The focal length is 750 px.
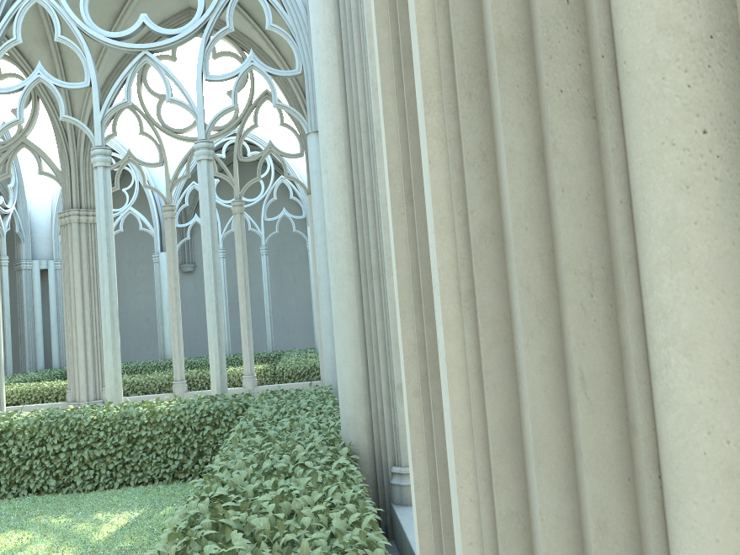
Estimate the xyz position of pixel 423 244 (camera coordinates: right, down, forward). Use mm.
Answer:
(92, -57, 1300)

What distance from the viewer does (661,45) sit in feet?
2.48

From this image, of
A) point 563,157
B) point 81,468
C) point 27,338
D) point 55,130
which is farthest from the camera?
point 27,338

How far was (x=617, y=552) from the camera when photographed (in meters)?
0.81

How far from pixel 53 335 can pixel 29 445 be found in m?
14.6

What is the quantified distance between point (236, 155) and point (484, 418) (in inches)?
535

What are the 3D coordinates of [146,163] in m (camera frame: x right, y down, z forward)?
(-4.19, -2.14, 13.87)

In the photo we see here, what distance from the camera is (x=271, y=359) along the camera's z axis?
21083 millimetres

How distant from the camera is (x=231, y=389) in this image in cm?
1365

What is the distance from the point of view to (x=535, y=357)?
0.84 m

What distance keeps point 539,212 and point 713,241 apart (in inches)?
7.4

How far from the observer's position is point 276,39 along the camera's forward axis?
13296mm

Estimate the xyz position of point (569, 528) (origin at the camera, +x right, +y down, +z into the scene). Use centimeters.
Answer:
(22, 28, 83)

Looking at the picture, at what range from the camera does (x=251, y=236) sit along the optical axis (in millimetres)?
26482

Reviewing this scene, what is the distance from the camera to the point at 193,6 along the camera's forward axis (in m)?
13.9

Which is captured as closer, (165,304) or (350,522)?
(350,522)

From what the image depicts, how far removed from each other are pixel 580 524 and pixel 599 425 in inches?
4.5

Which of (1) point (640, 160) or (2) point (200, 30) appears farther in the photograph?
(2) point (200, 30)

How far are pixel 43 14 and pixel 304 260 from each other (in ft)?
49.4

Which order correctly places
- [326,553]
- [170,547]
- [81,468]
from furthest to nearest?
[81,468] → [170,547] → [326,553]

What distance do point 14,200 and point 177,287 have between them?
31.3 feet

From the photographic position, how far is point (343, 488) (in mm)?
3542

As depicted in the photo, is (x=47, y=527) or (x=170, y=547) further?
(x=47, y=527)
